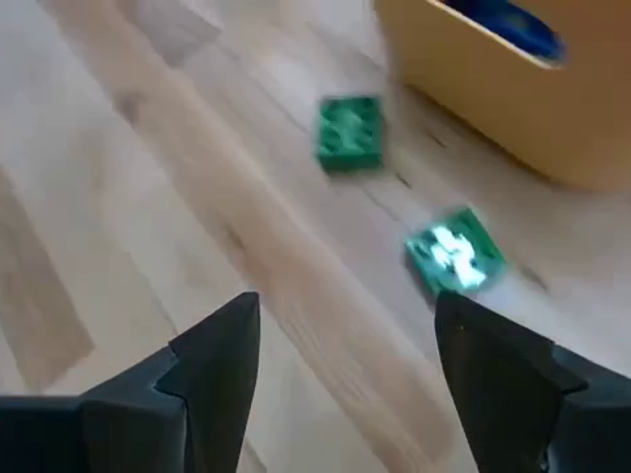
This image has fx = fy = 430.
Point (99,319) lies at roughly 234 millimeters from the camera.
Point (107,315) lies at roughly 233 millimeters from the camera.
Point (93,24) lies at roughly 307 millimeters from the camera.
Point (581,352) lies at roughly 176 millimeters from the camera.
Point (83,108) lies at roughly 285 millimeters from the camera.
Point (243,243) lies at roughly 226 millimeters from the camera.
